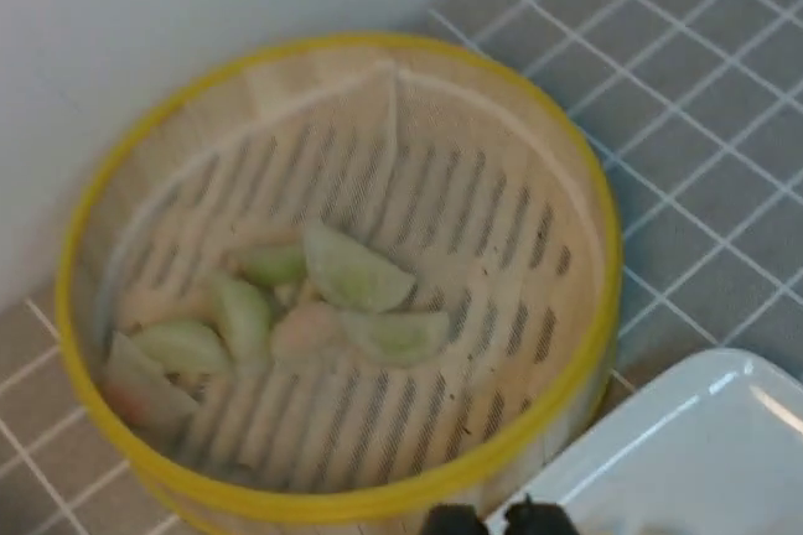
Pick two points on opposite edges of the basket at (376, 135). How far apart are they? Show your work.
Real span ≈ 25.3 cm
Edge pixels: (132, 468), (560, 112)
Apparent span = √((560 − 132)² + (468 − 112)²) = 557 px
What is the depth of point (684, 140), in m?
0.632
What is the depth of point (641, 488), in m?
0.504
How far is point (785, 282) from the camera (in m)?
0.578
